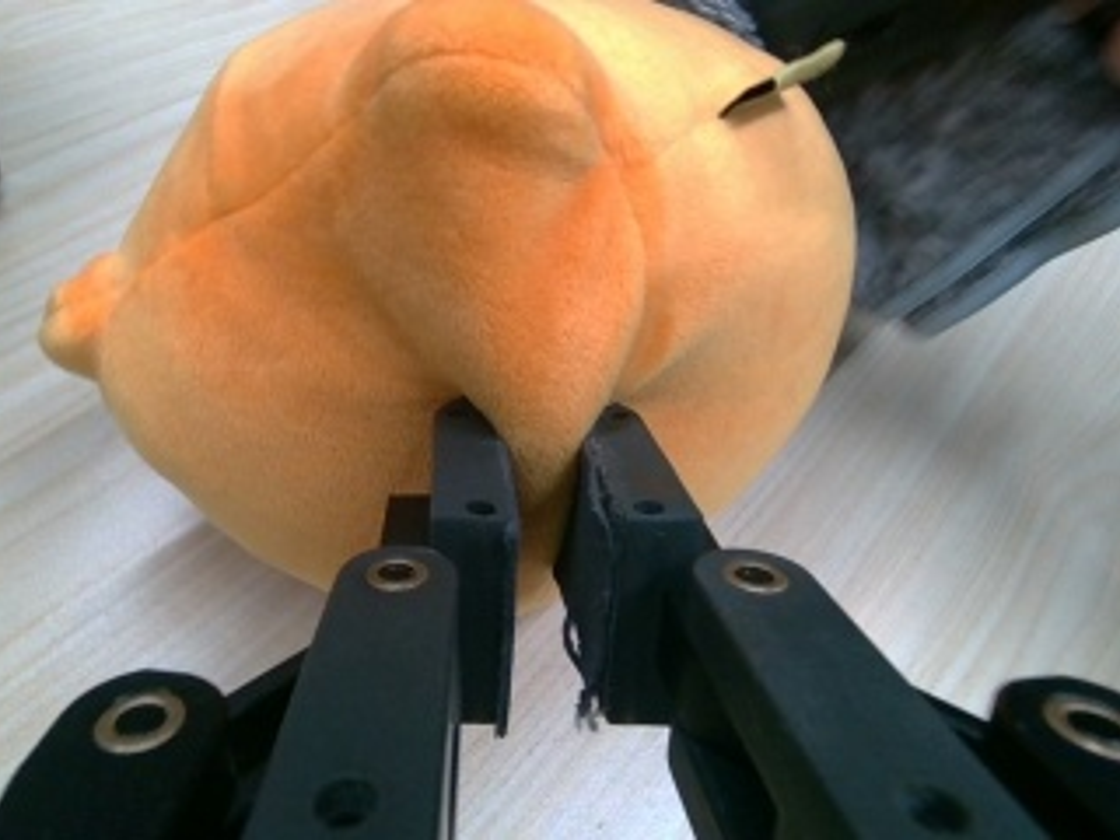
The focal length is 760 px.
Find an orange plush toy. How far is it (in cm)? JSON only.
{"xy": [460, 264], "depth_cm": 8.6}
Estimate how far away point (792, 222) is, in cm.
9.9
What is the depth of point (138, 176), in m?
0.239
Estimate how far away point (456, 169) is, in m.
0.082
